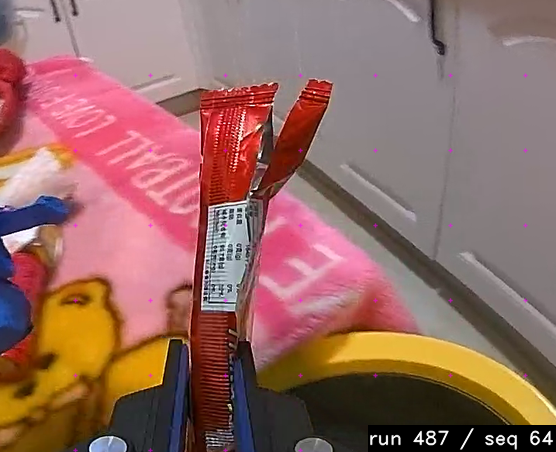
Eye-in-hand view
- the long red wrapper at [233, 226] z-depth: 4.5 inches
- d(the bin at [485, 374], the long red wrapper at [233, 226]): 9.2 inches
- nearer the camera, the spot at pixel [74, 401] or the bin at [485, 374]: the spot at pixel [74, 401]
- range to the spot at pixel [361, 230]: 45.6 inches
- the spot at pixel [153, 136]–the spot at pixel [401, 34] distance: 20.1 inches
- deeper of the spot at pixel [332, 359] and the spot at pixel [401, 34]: the spot at pixel [401, 34]
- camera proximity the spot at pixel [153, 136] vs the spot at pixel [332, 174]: the spot at pixel [153, 136]
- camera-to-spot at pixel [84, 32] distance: 56.7 inches
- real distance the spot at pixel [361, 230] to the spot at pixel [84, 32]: 44.3 inches
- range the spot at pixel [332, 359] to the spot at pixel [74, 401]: 6.4 inches
